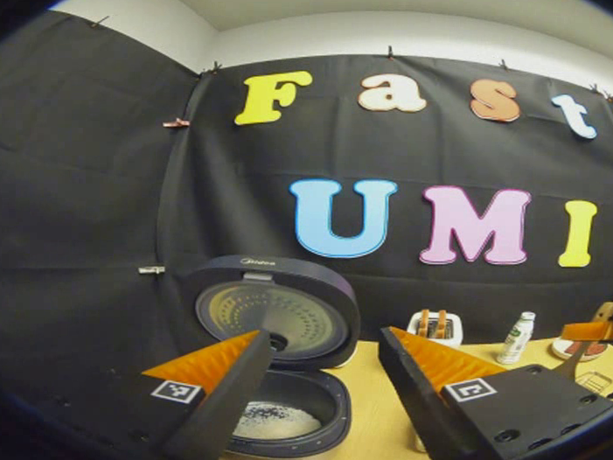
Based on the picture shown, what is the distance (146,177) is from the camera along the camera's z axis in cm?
93.9

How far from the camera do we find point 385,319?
872mm

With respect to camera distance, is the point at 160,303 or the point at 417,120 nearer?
the point at 417,120

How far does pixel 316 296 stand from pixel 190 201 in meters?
0.86

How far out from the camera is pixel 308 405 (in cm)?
37.9

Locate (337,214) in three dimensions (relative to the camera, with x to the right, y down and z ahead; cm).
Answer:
(10.3, -5.7, 90.8)

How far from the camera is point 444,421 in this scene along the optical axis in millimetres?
61

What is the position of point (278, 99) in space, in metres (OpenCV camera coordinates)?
(-0.111, -0.551, 0.932)

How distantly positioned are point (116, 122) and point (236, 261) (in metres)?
0.88

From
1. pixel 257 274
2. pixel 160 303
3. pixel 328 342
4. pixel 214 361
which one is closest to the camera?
pixel 214 361

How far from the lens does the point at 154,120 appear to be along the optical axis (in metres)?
0.91

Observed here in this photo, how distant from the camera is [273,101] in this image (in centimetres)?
93.6

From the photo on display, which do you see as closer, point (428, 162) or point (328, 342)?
point (328, 342)

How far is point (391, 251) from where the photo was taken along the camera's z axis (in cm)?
86.1

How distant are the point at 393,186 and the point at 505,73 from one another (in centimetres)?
72.0

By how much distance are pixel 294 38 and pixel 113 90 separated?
0.87 meters

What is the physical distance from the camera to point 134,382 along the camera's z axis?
7.2cm

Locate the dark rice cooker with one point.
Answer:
(275,324)
